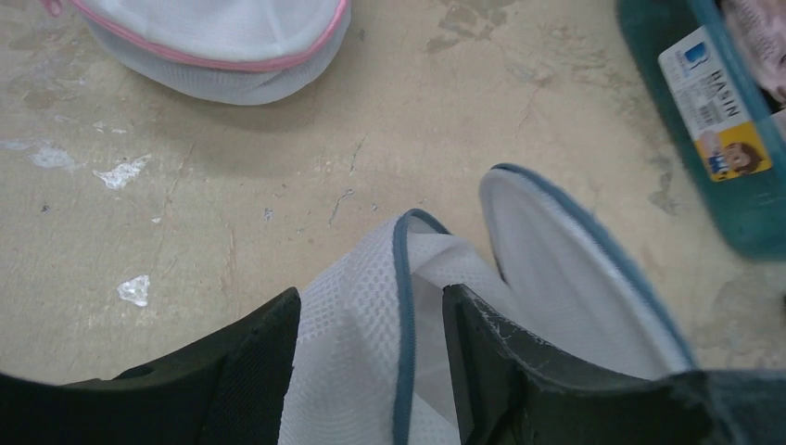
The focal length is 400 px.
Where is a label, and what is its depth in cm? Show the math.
Location: (713, 111)
Endpoints: (679, 42), (744, 175)
Span in pixels = sqrt((744 - 679)**2 + (175 - 42)**2) = 148 px
Actual span ~ 12.3 cm
Distance = focal length * actual span / span in pixels = 400 * 12.3 / 148 = 33.2 cm
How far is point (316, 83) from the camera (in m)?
0.283
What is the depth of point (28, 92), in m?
0.230
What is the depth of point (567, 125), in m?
0.343
